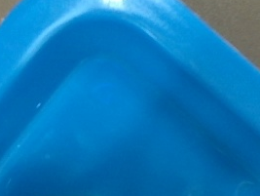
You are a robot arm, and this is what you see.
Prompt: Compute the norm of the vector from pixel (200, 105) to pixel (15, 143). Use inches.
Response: 2.8in.

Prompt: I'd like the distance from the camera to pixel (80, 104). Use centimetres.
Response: 14.6cm.

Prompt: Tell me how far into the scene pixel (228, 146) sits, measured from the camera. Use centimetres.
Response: 14.7cm.

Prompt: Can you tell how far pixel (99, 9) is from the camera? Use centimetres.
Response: 11.7cm.

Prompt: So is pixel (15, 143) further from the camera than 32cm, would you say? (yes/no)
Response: No.

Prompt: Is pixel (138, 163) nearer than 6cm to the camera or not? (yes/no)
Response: No.

